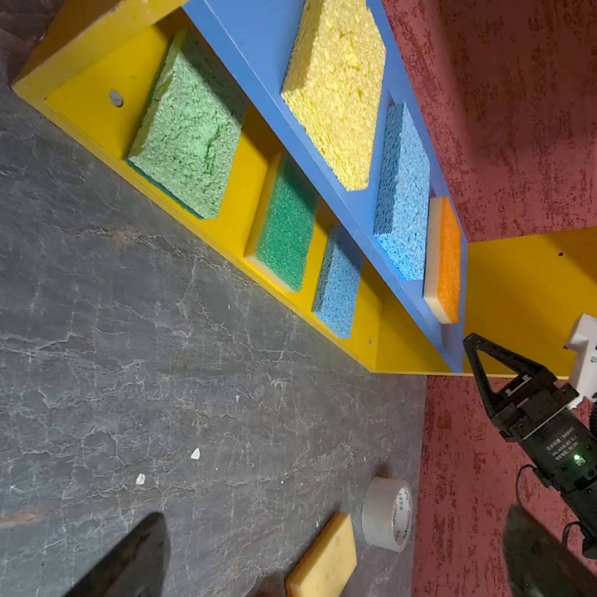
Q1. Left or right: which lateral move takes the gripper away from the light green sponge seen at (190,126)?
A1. right

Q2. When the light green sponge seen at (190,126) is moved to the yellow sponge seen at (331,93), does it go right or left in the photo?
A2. right

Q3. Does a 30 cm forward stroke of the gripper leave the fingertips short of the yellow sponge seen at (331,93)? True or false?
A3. false

